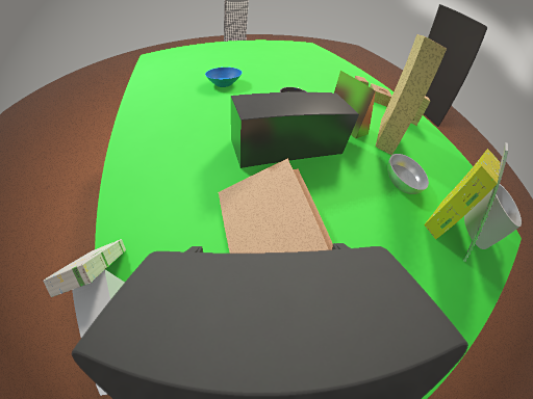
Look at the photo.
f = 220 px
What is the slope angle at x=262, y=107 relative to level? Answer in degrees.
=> 0 deg
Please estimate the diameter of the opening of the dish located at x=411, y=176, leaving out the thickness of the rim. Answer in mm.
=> 79 millimeters
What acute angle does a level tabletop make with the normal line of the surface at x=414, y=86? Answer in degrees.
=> 0 deg
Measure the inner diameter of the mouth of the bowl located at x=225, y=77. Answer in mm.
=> 87 millimeters
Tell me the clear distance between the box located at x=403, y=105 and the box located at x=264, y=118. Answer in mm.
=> 90 millimeters
